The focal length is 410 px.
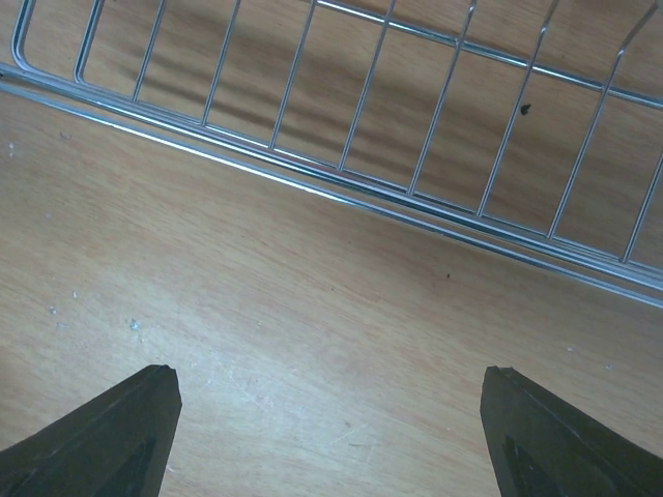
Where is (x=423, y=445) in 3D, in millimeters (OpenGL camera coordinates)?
(45, -96, -193)

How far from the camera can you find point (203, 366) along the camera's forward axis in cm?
19.7

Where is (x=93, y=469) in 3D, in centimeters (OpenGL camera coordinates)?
(-3.7, -3.5, -6.4)

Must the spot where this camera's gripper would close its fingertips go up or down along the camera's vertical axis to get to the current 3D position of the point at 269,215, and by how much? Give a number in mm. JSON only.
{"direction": "up", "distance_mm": 48}

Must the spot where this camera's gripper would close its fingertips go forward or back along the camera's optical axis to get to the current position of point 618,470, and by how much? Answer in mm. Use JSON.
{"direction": "back", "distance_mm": 43}

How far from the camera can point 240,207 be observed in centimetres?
19.4

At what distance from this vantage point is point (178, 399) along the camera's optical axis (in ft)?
0.32

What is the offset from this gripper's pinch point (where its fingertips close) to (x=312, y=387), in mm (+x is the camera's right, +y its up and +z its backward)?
(-8, -34, -99)

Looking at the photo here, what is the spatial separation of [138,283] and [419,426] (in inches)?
5.97

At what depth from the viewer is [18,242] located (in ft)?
0.65

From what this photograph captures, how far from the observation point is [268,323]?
7.67 inches

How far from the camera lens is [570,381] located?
189 millimetres

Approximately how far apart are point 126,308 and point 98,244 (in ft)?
0.11

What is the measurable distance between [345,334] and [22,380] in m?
0.16

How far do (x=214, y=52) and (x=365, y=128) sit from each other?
8.0 cm

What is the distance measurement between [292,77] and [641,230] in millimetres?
177

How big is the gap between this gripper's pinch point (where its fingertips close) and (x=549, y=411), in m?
0.05

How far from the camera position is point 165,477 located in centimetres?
19.9

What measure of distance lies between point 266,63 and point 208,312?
122mm

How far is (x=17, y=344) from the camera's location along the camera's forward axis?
7.90 inches

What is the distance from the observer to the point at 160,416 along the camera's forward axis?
0.09m

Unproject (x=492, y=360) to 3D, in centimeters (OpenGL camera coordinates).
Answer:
(7.7, -5.4, -19.0)
